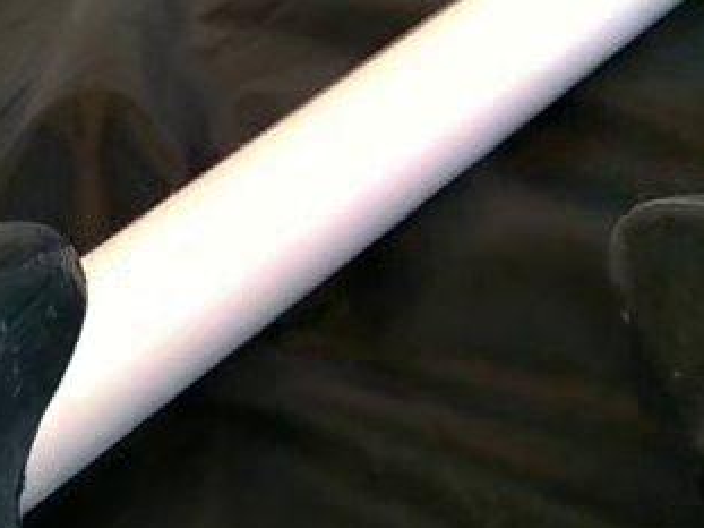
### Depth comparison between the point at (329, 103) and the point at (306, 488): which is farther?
Of the two, the point at (329, 103) and the point at (306, 488), the farther is the point at (329, 103).

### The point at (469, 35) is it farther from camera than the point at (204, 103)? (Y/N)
N

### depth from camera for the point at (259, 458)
The range from the camera to the point at (259, 458) is 169 millimetres.

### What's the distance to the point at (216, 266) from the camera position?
Seen from the camera, the point at (216, 266) lies at a depth of 182 millimetres.

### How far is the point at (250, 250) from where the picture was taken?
Relative to the camera, the point at (250, 250) sits at a depth of 184 millimetres.

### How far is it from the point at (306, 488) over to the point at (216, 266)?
The point at (306, 488) and the point at (216, 266) sit about 47 millimetres from each other.

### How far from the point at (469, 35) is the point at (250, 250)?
Going straight from the point at (250, 250) to the point at (469, 35) covers 67 millimetres.

